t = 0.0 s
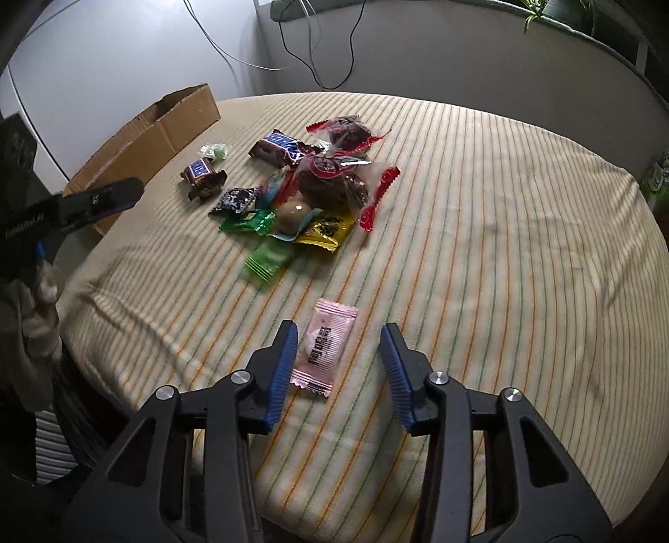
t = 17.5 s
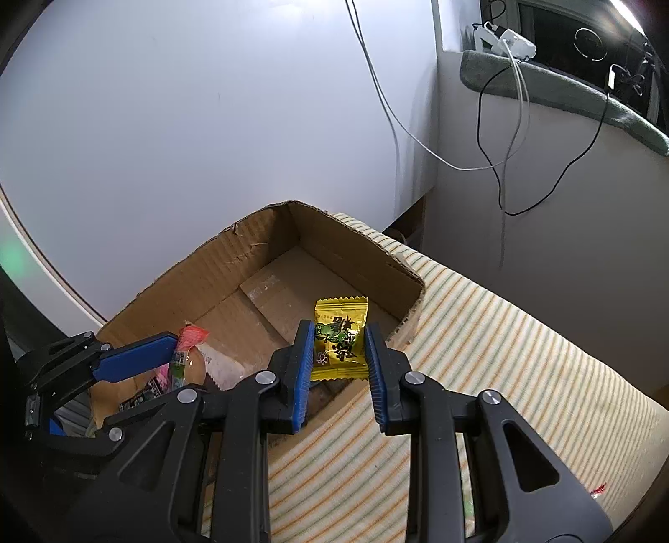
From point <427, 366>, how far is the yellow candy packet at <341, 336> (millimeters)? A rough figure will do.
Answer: 98 millimeters.
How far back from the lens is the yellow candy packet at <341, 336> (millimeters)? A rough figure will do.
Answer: 116 millimeters.
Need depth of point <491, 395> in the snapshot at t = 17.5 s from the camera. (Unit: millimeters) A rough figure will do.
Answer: 62 millimeters.
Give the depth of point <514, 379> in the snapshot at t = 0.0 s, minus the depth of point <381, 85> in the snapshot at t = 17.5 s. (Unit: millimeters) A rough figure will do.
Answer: -195 millimeters.
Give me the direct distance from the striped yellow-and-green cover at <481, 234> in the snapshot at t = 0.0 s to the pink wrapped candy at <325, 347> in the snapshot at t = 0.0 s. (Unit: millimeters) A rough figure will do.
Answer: 121 millimeters.
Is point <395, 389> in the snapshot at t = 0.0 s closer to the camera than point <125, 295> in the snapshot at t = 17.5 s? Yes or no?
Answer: Yes.
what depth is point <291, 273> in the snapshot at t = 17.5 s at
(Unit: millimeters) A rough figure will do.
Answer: 250 millimeters.
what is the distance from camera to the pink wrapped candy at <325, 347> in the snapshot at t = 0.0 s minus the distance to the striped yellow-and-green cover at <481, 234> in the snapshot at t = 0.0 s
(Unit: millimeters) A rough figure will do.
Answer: -27 millimeters.
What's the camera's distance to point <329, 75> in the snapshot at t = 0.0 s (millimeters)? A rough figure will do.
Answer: 561 millimeters.
